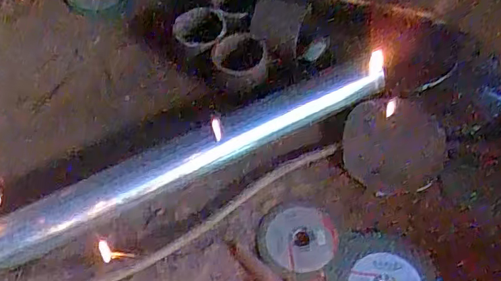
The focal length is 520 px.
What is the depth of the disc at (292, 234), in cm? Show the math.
Edge pixels: (256, 238), (338, 238)
Real size ≈ 7.8 cm
Size in the image = 338 - 256 = 82 px
Distance from the camera = focal length × real size / size in the image = 520 × 7.8 / 82 = 49.5 cm
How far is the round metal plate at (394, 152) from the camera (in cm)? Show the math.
Edge pixels: (341, 146), (446, 146)
Real size ≈ 10.9 cm
Size in the image = 446 - 341 = 105 px
Distance from the camera = focal length × real size / size in the image = 520 × 10.9 / 105 = 54.0 cm
